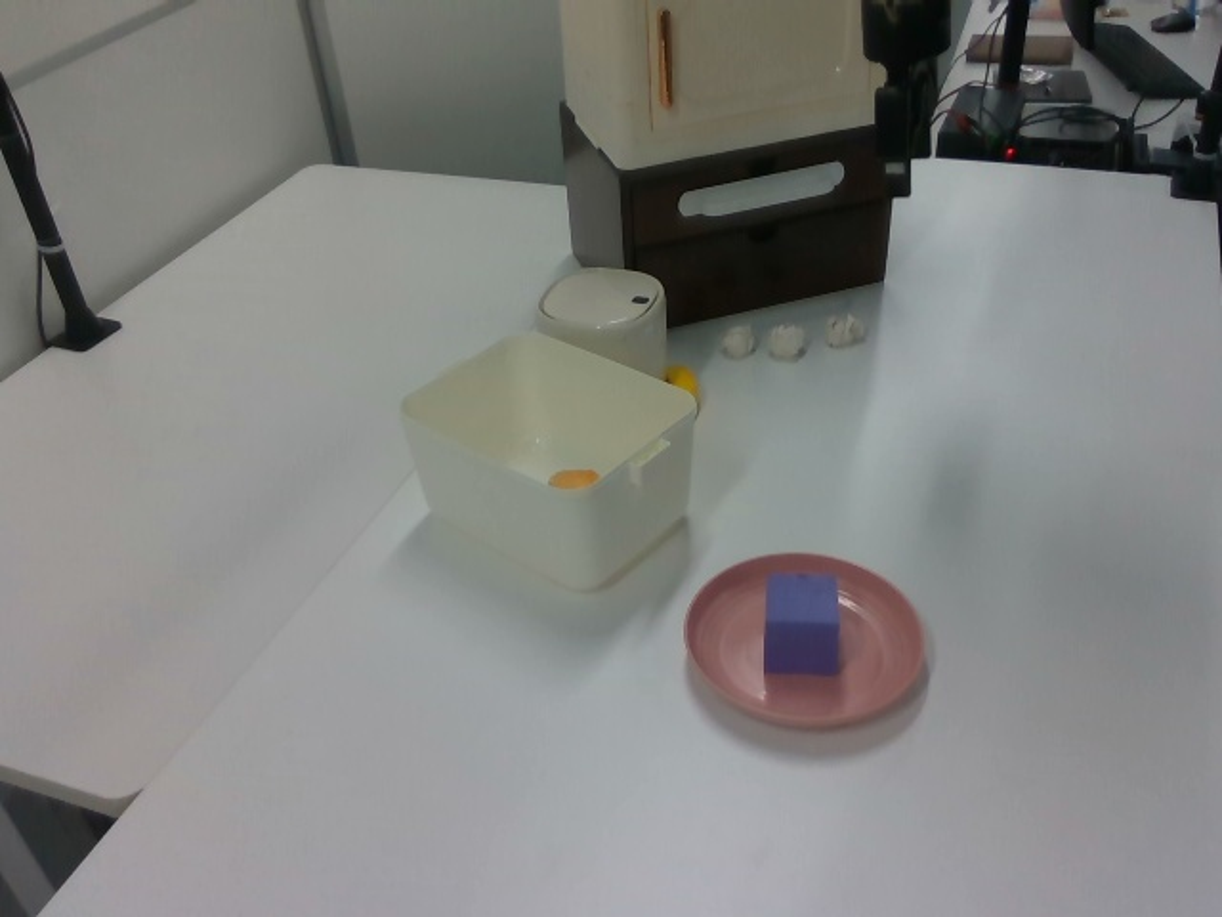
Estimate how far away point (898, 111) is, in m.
0.989
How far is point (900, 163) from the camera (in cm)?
102.8
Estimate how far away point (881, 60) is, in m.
1.004
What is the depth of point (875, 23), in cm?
99.1
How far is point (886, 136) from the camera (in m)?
1.028
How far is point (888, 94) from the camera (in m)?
0.986
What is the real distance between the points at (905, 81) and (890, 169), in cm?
7.5
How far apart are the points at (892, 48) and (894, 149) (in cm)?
8.4
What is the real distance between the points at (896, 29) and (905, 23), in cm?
0.9
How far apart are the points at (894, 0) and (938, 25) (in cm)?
4.4
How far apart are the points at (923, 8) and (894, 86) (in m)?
0.065
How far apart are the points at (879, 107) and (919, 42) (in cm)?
6.2
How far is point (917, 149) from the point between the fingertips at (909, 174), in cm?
4.4
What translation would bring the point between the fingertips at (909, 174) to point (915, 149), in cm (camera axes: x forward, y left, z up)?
2.9, -1.3, 3.1
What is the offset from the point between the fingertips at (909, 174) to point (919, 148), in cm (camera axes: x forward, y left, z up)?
2.6, -1.6, 3.2
